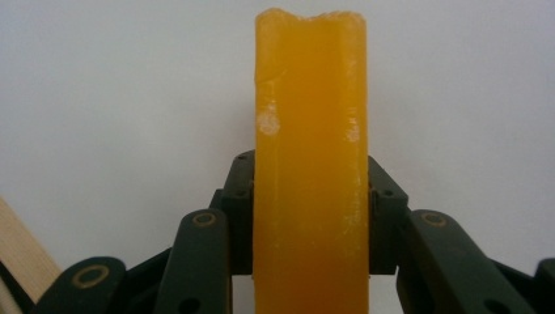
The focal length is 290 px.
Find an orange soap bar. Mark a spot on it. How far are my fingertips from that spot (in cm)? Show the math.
Where the fingertips would meet: at (299, 173), depth ≈ 11.2 cm
Orange soap bar: at (310, 170), depth ≈ 7.6 cm
Ahead = object depth − fingertip depth = 7.6 − 11.2 = -3.6 cm
Right of the fingertips ≈ 0.0 cm
Down from the fingertips ≈ -0.3 cm
Total distance = √(ahead² + right² + down²) = √((-3.6)² + 0.0² + (-0.3)²) = 3.6 cm
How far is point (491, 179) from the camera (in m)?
0.156
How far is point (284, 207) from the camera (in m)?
0.076
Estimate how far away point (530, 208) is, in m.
0.154
